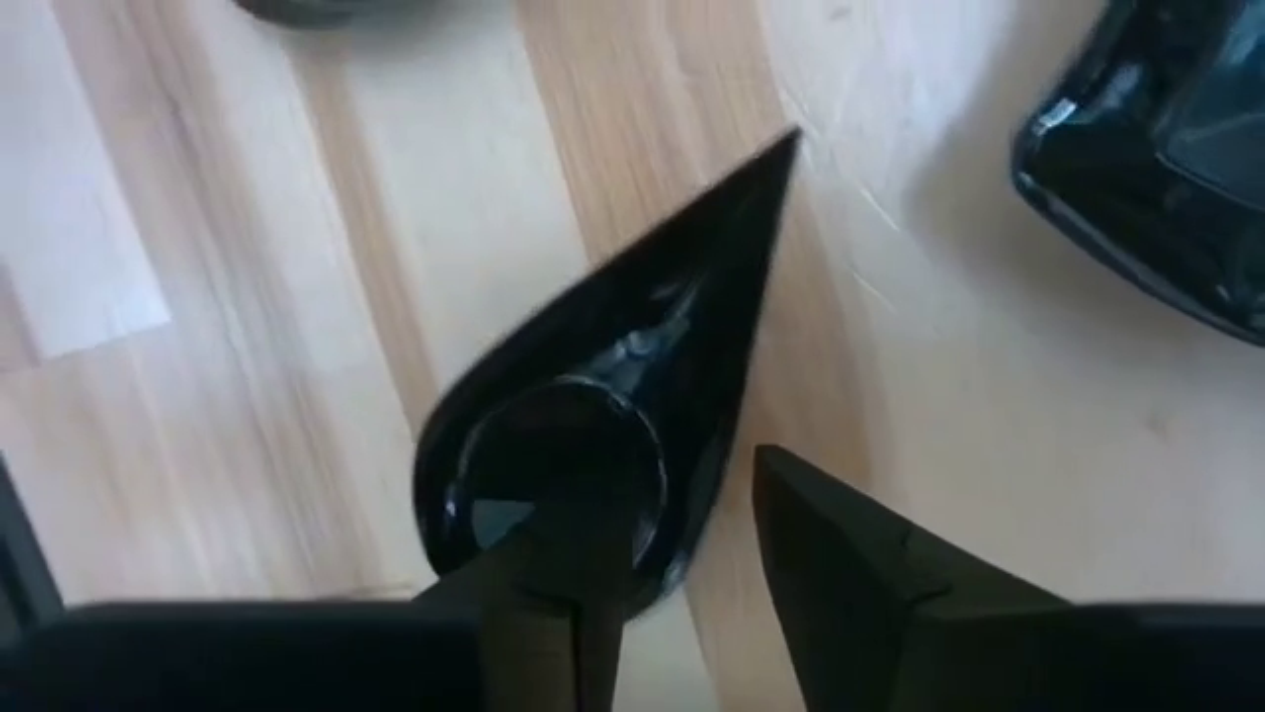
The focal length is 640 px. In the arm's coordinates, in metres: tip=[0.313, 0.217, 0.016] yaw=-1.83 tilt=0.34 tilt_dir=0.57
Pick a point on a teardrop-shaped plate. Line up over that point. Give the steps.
Teardrop-shaped plate: pixel (586, 418)
Where the gripper would land: (694, 468)
Error right in the picture ~ -0.017 m
Error up in the picture ~ 0.009 m
Picture right, in the arm's axes = (cos(yaw), sin(yaw)) = (cos(-1.83), sin(-1.83)) = (-0.256, -0.967)
Picture up, in the arm's axes = (-sin(yaw), cos(yaw)) = (0.967, -0.256)
Move = error right * picture right + error up * picture up = -0.017 * (-0.256, -0.967) + 0.009 * (0.967, -0.256) = (0.013, 0.014) m
Target = tip + move = (0.313, 0.217) + (0.013, 0.014) = (0.326, 0.231) m
Length of the move = sqrt(0.013**2 + 0.014**2) = 0.019 m
Lined up before moving (within 0.02 m)? 0.019 < 0.02, so yes
